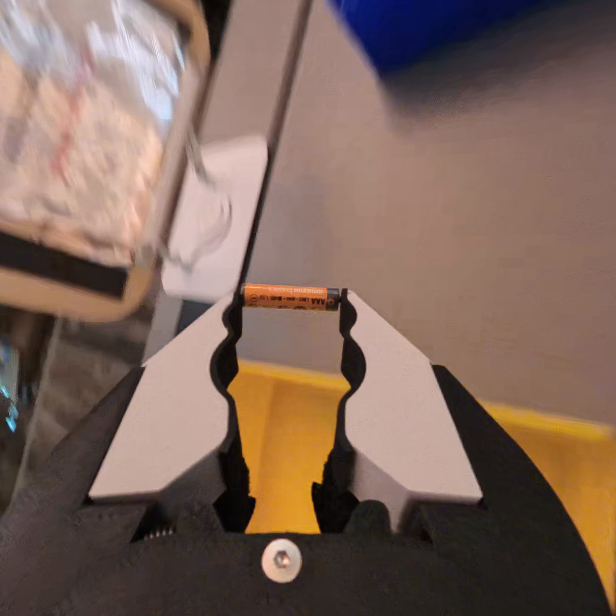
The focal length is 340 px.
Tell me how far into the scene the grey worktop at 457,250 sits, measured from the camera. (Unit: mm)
It's about 313 millimetres away.
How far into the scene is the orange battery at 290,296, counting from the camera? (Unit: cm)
Roughly 14.7 centimetres.
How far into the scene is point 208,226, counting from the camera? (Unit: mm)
Looks like 483 millimetres.
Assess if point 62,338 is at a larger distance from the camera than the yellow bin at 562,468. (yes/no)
Yes
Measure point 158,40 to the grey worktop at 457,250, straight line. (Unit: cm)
That's roughly 34.7 centimetres.
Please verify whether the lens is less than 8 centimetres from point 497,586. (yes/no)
Yes
